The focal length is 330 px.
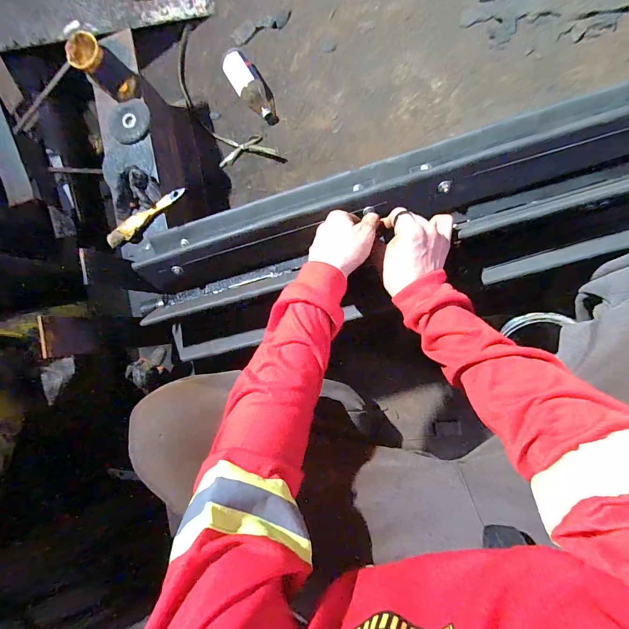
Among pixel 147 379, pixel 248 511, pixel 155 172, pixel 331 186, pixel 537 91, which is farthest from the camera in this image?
pixel 537 91

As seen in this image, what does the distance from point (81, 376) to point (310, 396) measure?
1.914 ft

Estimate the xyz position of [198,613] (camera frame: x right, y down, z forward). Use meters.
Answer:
(-0.068, 0.174, 0.191)

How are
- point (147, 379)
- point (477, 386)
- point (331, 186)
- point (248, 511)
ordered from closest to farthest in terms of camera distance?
point (248, 511)
point (477, 386)
point (331, 186)
point (147, 379)

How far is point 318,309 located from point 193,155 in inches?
27.10

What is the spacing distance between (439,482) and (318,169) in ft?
2.27

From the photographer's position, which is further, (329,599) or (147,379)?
(147,379)

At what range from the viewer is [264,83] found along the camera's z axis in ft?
2.65

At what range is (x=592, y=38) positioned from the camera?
2.296 feet

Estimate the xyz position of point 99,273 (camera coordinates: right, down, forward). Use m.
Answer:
(-0.550, -0.104, 0.838)

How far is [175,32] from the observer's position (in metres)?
0.82

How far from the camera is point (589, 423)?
277 mm

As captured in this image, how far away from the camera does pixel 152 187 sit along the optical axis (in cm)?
59.0

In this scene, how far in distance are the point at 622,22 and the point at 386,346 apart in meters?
0.85

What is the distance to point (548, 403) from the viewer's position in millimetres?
292

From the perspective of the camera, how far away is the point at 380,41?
767 mm

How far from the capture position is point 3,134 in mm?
689

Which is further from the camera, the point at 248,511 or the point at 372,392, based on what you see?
the point at 372,392

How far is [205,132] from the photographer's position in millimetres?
825

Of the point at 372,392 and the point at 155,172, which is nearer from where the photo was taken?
the point at 155,172

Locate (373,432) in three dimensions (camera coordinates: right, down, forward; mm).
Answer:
(124, 250, 694)

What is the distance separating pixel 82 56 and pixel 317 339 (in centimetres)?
66.2

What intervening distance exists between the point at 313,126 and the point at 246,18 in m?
0.35
